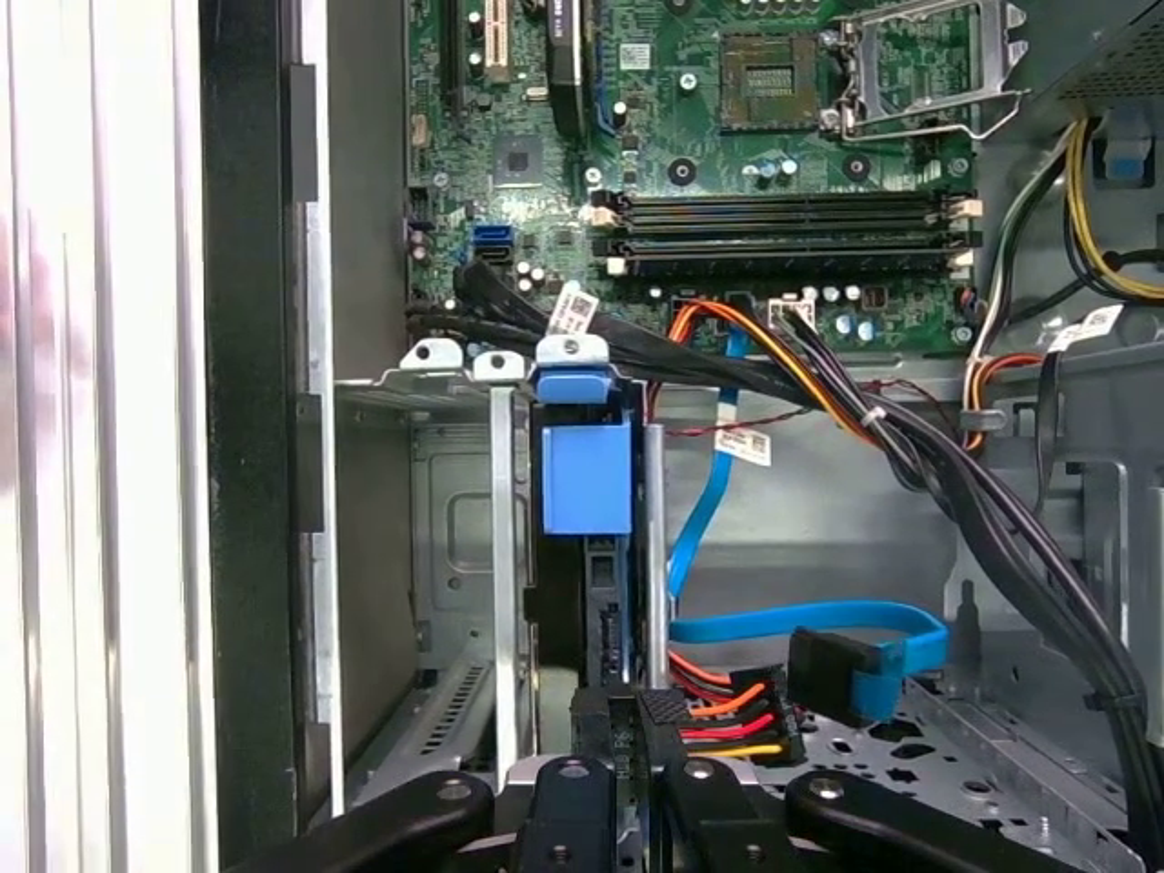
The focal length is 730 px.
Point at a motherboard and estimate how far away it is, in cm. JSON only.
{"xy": [648, 153], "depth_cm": 31.3}
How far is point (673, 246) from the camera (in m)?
0.298
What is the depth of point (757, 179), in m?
0.311
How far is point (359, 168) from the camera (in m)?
0.243
